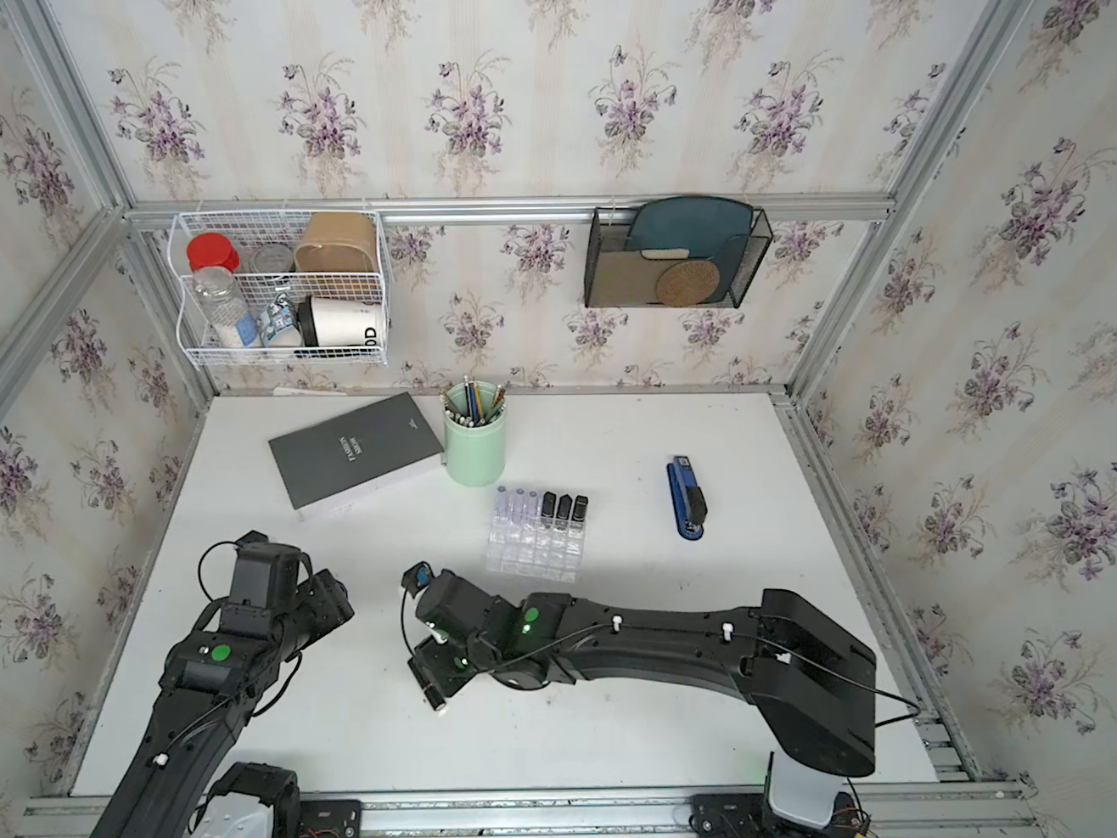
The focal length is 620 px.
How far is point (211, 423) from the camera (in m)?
1.18
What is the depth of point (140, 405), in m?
1.05
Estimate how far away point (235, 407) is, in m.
1.23
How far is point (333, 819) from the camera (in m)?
0.75
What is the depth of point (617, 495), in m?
1.07
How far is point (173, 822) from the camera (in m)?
0.46
